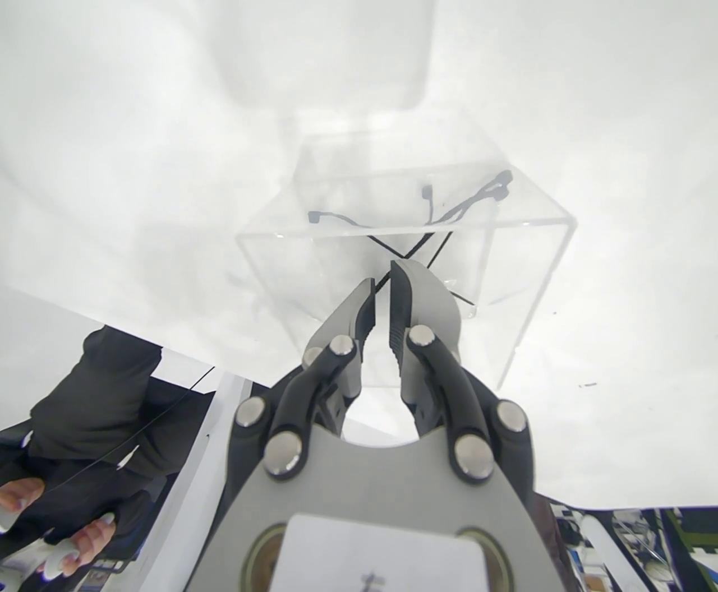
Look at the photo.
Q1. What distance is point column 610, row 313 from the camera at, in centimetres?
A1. 14.2 centimetres.

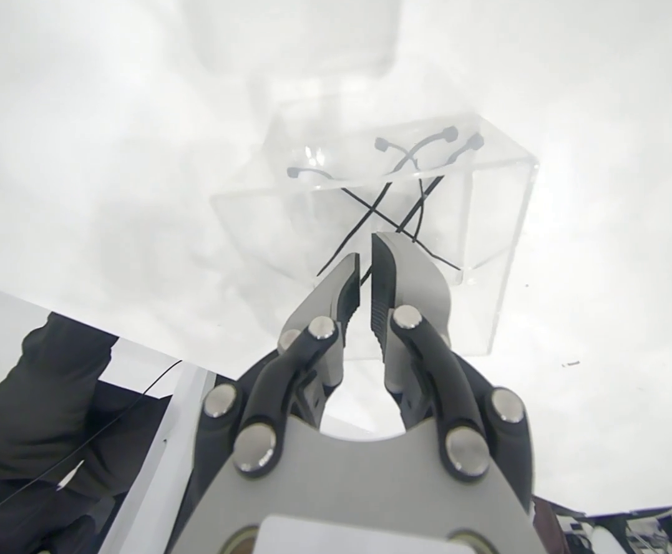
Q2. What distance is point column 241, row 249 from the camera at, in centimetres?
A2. 15.2 centimetres.

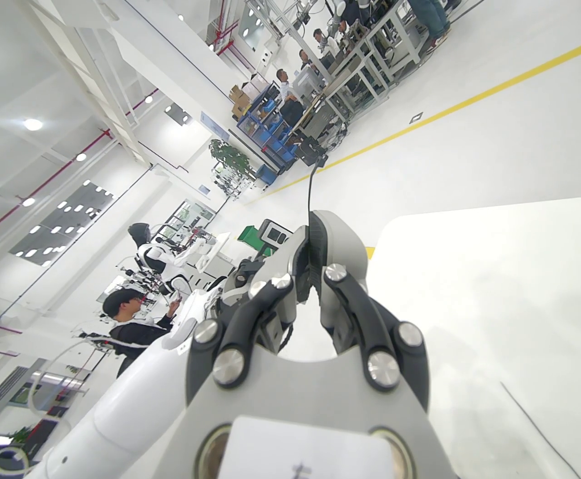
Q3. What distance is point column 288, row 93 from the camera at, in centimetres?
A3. 389.6 centimetres.

